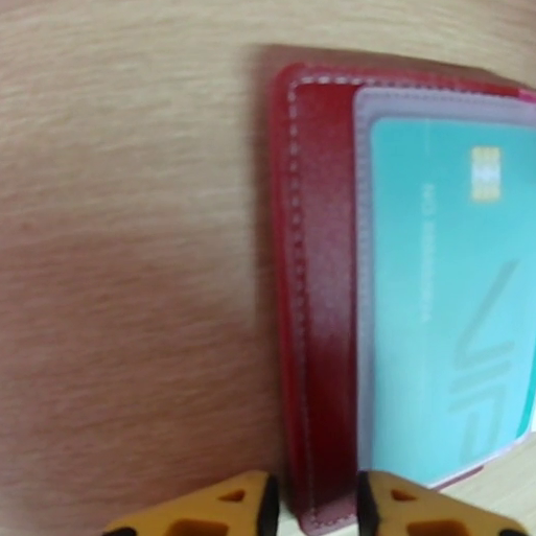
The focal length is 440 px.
On the wrist cam picture, the teal plastic credit card seen at (453,289) is away from where the fingers aim, vertically, by 4.1 cm up.
The fingertips would draw even with the teal plastic credit card seen at (453,289) after a forward move of 1.7 cm.
To line the gripper up with the teal plastic credit card seen at (453,289), it needs to move 2.7 cm to the right.
